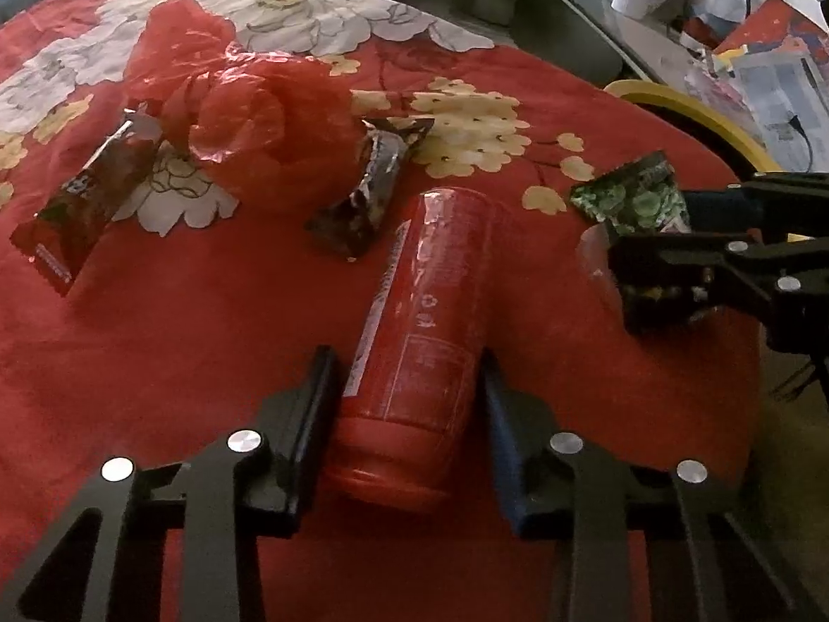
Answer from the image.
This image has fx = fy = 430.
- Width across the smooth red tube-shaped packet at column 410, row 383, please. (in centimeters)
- About 3.0 cm
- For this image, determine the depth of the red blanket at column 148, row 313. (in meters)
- About 0.121 m
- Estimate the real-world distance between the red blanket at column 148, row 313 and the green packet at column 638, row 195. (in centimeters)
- About 18.6 cm
